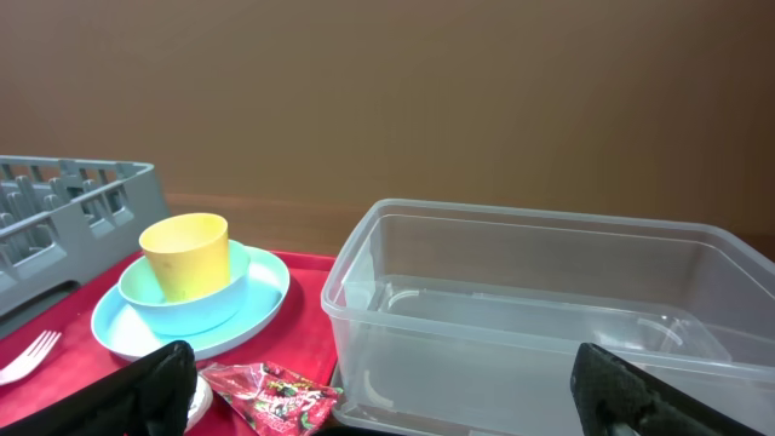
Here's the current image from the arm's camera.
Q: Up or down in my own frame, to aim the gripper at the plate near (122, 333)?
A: down
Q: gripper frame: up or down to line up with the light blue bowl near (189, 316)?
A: down
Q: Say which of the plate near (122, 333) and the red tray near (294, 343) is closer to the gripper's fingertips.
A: red tray
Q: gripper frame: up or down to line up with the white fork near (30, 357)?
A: down
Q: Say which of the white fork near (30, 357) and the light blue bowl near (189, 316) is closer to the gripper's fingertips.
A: light blue bowl
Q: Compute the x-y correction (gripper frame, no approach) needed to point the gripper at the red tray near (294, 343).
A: left: 3.2 inches and down: 7.1 inches
